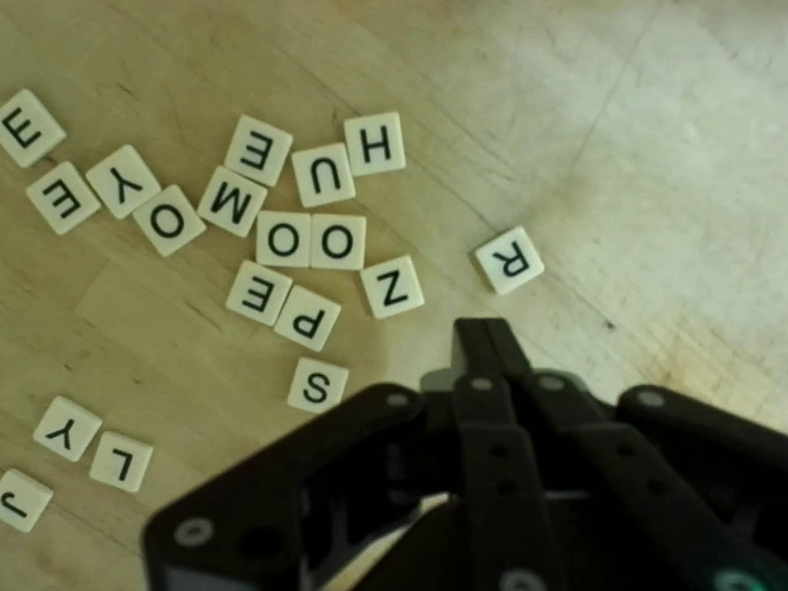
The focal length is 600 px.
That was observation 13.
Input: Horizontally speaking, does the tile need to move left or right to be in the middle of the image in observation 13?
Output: right
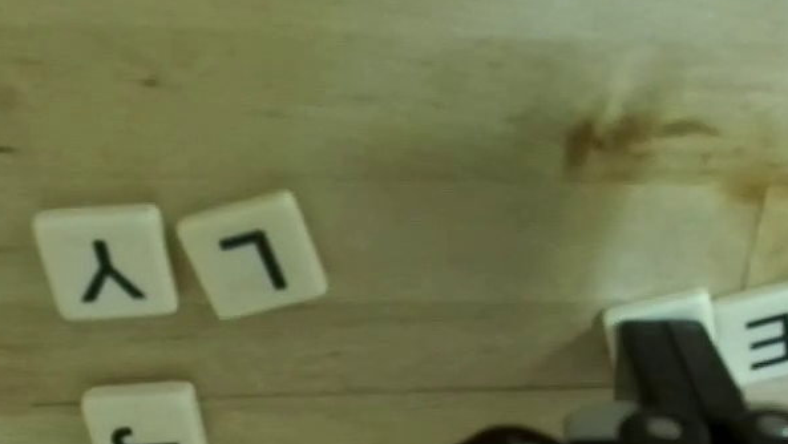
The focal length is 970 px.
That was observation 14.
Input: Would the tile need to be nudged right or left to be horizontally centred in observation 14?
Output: right
